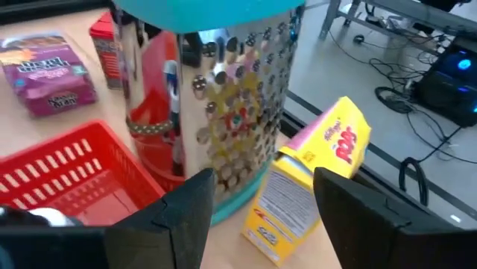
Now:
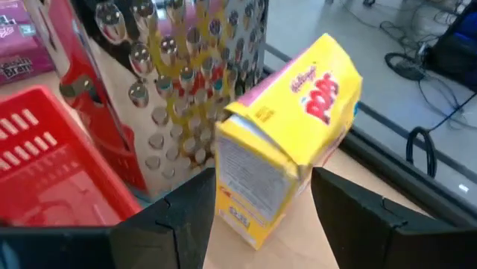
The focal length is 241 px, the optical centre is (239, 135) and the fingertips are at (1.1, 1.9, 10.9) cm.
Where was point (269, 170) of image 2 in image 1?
[308, 196]
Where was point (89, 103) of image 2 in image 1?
[154, 136]
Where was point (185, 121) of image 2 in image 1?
[227, 154]
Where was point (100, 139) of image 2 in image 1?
[154, 165]
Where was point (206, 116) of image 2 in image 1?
[242, 150]
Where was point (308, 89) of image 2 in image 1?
[336, 138]
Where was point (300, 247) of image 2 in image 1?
[315, 264]
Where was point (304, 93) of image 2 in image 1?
[334, 141]
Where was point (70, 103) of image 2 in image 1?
[135, 136]
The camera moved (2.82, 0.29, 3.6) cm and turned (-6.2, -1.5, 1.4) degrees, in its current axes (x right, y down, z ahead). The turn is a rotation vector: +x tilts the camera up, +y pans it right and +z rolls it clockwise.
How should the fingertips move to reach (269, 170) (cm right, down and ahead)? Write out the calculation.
In image 1: (308, 196)
Lens distortion: small
With the camera's turn undone = (308, 196) rotated by (6.2, 1.5, -1.4) degrees = (315, 168)
Disparity in x = 315 - 269 = 46 px
Pixels from centre = 315 - 239 = 76 px
Depth = (focal length * move right - pixels from centre * move ahead) / disparity = (241 * 2.82 - 76 * 3.6) / 46 = (679.62 - 273.6) / 46 = 406.02 / 46 = 8.8 cm
Right of the camera = (x - centre x) * depth / focal length = (269 - 239) * 8.8 / 241 = 1.1 cm
Down from the camera = (y - centre y) * depth / focal length = (170 - 135) * 8.8 / 241 = 1.3 cm
Offset = (right, down, depth) - fingertips = (1.1, 1.3, 8.8) - (1.1, 1.9, 10.9) = (0.0, -0.6, -2.1) cm
Would closing now pinch that exact spot? maybe
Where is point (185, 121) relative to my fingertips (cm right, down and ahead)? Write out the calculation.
In image 1: (227, 154)
Lens distortion: small
With the camera's turn undone = (227, 154) rotated by (6.2, 1.5, -1.4) degrees = (233, 128)
Disparity in x = 233 - 185 = 48 px
Pixels from centre = 233 - 239 = -6 px
Depth = (focal length * move right - pixels from centre * move ahead) / disparity = (241 * 2.82 - (-6) * 3.6) / 48 = (679.62 - (-21.6)) / 48 = 701.22 / 48 = 14.6 cm
Right of the camera = (x - centre x) * depth / focal length = (185 - 239) * 14.6 / 241 = -3.3 cm
Down from the camera = (y - centre y) * depth / focal length = (121 - 135) * 14.6 / 241 = -0.8 cm
Offset = (right, down, depth) - fingertips = (-3.3, -0.8, 14.6) - (1.1, 1.9, 10.9) = (-4.4, -2.7, 3.7) cm
Would closing now pinch that exact spot? no
